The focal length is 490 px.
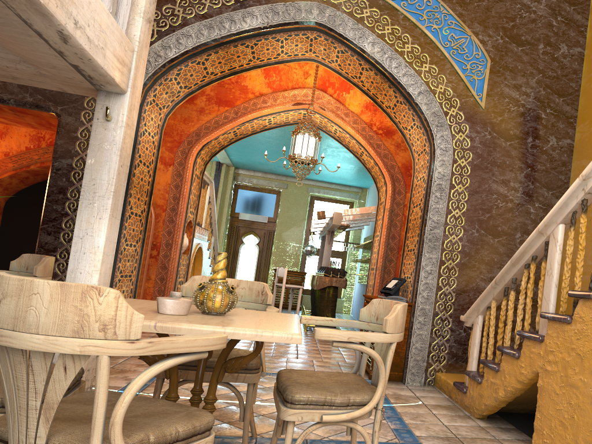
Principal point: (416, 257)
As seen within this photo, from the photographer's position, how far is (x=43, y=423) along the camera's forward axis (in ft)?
5.15

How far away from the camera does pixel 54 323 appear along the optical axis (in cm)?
150

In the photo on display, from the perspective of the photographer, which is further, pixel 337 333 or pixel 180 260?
pixel 180 260

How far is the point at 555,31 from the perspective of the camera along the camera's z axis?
7.03 m

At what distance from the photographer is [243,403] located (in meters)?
3.24

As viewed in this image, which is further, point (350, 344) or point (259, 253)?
point (259, 253)

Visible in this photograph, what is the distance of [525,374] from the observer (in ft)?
13.6

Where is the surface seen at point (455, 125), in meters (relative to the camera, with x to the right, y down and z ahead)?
(0.52, -1.77, 6.63)

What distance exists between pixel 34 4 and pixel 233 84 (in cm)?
687

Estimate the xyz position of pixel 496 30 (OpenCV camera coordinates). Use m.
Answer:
(1.08, -3.14, 6.82)

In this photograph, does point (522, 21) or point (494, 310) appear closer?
point (494, 310)

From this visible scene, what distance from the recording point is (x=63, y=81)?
3.59 m

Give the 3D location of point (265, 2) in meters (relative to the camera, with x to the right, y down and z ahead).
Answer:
(-1.89, -3.15, 6.07)

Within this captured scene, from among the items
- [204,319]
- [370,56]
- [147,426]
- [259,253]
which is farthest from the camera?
[259,253]

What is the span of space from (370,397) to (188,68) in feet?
17.6

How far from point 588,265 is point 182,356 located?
5483 mm

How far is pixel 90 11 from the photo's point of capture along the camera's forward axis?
2.99 m

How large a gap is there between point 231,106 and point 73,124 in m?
3.70

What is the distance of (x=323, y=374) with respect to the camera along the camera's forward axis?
10.00 feet

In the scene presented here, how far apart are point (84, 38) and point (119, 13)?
2.42 feet

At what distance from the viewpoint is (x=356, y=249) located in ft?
56.7

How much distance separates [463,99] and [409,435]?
14.6 feet

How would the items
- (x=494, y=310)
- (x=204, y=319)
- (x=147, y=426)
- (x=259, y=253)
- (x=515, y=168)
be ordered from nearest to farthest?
1. (x=147, y=426)
2. (x=204, y=319)
3. (x=494, y=310)
4. (x=515, y=168)
5. (x=259, y=253)
